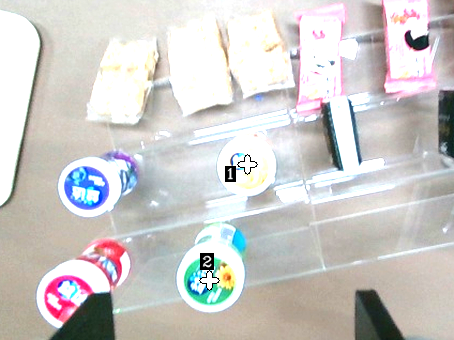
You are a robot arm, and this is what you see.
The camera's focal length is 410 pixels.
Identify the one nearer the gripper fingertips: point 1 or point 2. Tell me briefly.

The closer one is point 2.

